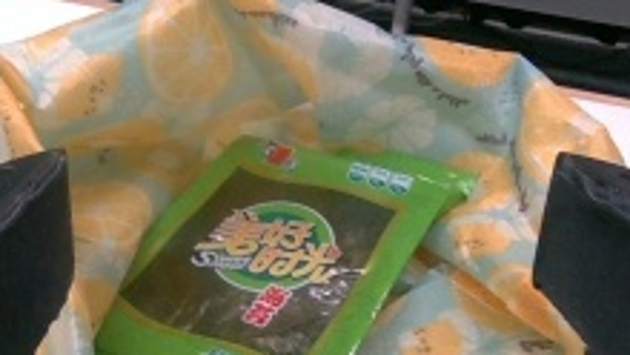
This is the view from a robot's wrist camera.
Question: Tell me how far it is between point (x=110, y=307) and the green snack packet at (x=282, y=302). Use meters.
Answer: ~0.066 metres

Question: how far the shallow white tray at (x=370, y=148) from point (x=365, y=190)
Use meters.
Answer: not in this picture

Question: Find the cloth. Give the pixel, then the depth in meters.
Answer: (x=210, y=47), 0.243 metres

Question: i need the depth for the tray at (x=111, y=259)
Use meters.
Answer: tray not found

